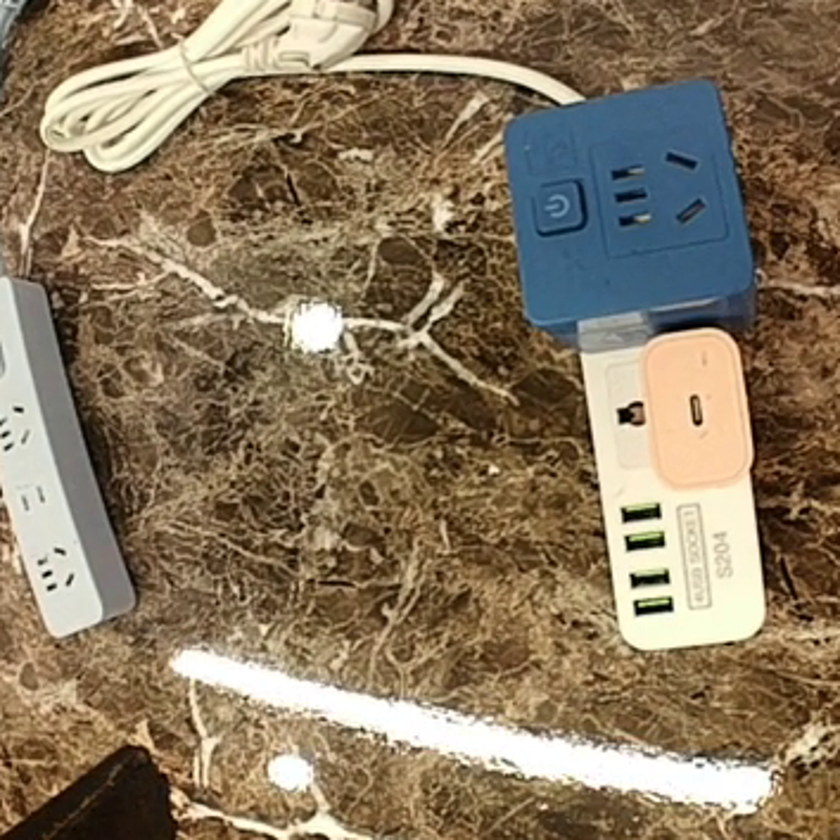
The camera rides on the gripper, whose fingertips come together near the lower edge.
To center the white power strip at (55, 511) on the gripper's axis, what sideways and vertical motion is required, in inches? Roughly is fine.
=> 8 inches to the left, 4 inches down
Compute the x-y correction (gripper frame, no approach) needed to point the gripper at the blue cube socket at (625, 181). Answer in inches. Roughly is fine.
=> 1 inch to the right, 2 inches up
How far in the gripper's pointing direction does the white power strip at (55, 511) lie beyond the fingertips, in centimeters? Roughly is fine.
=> 21 centimeters
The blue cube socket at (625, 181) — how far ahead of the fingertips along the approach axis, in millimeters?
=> 142 millimeters
